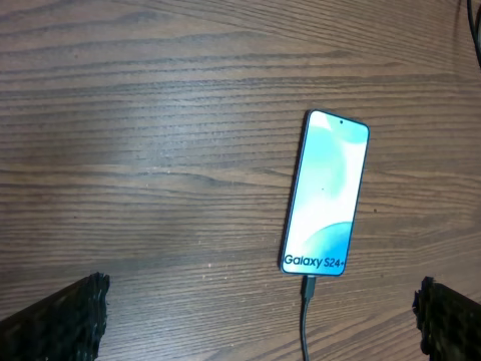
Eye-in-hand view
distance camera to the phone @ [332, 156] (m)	0.317
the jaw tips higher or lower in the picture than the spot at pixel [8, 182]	lower
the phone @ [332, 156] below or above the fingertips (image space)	above
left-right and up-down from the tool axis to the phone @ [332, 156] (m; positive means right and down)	0.063, 0.046
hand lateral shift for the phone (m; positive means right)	0.063
